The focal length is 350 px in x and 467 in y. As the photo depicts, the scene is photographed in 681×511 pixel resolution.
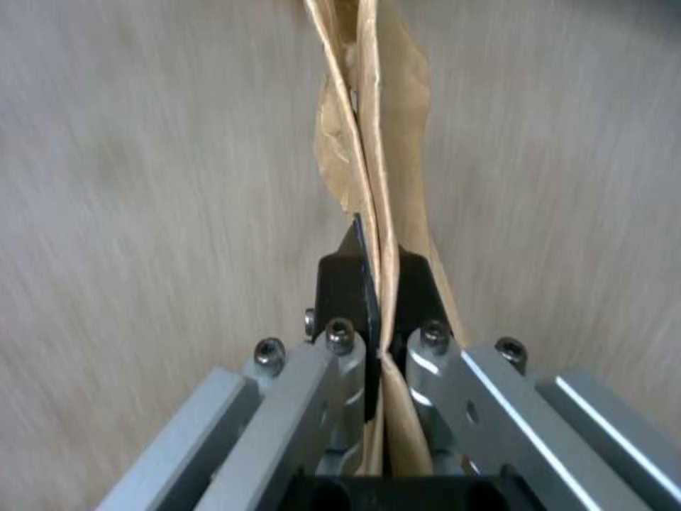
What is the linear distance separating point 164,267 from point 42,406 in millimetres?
86

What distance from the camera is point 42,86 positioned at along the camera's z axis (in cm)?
34.6

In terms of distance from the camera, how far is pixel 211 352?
209 mm

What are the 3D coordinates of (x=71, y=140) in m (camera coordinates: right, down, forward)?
(-0.243, -0.077, 0.306)

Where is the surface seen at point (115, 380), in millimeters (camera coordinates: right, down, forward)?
(-132, 55, 198)

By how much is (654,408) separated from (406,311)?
7.54 inches

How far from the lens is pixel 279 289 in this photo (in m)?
0.232

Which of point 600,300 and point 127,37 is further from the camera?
point 127,37

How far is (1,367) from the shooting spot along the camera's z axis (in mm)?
201

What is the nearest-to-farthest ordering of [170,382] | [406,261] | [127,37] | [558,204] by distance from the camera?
[406,261] < [170,382] < [558,204] < [127,37]

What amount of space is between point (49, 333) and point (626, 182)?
1.434 ft

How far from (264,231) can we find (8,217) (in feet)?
0.648

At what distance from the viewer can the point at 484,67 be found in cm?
37.2

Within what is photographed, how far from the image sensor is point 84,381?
0.647 ft

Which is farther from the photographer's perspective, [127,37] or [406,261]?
[127,37]

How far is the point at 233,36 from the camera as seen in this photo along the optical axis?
39.4 cm

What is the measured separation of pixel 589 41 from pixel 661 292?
273mm

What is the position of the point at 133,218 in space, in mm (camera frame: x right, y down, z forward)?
(-159, -21, 260)

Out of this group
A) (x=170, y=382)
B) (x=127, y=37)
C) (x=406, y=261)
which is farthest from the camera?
(x=127, y=37)

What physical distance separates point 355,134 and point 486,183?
195 mm

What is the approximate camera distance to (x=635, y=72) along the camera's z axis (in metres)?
0.371

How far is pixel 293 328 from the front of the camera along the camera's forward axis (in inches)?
8.62
